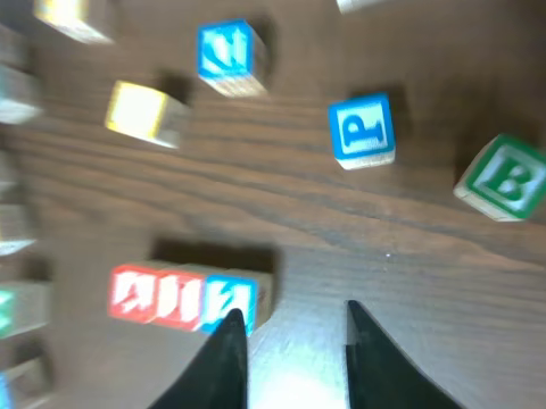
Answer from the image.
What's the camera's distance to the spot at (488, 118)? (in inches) 7.5
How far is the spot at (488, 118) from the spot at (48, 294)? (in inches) 12.2
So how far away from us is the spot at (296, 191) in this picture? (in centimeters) 22.0
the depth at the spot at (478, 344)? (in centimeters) 18.5
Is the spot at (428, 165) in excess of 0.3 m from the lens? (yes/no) No.
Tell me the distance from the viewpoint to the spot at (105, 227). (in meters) 0.261
